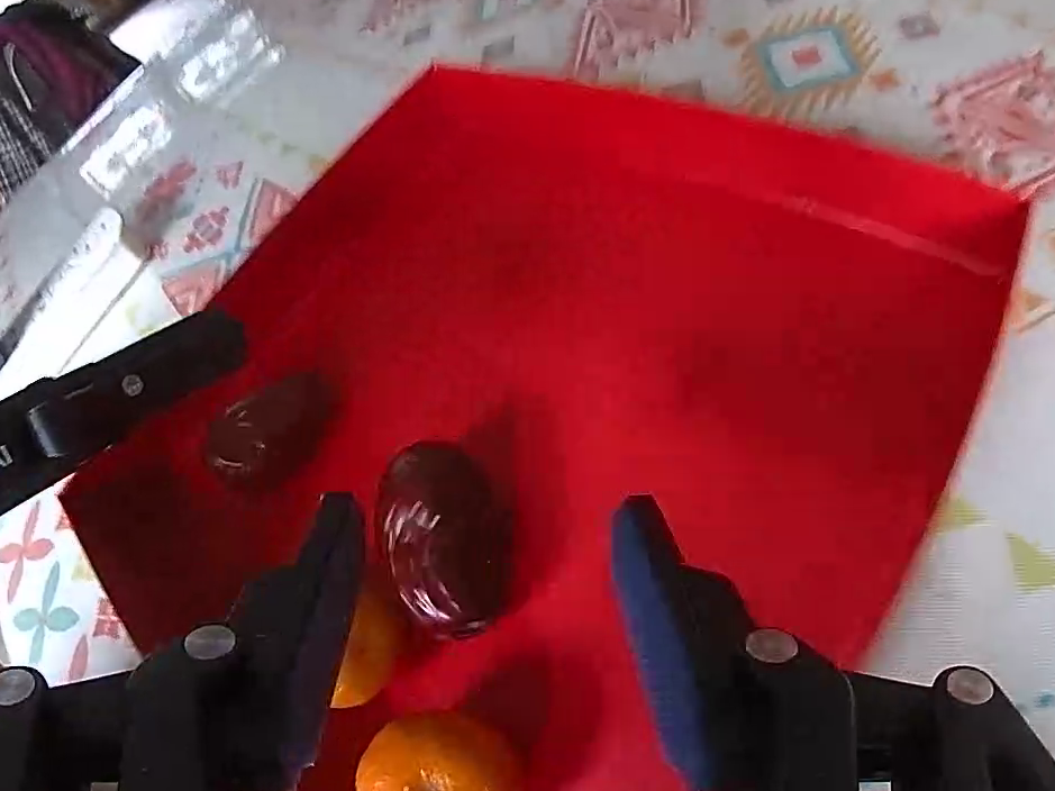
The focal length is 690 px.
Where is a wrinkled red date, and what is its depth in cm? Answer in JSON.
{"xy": [440, 517], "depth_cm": 16.0}
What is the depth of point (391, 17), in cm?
40.6
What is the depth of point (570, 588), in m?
0.165
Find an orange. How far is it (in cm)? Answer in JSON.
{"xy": [435, 781], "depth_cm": 12.1}
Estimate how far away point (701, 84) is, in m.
0.257
